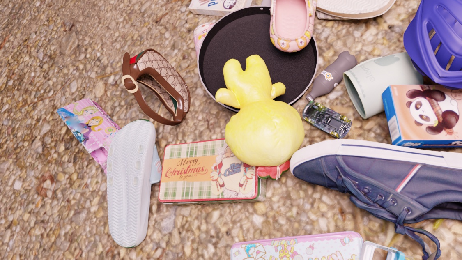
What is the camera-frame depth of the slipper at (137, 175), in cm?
73.9
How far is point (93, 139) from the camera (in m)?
0.793
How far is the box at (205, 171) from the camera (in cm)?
68.7
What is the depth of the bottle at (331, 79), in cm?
66.8
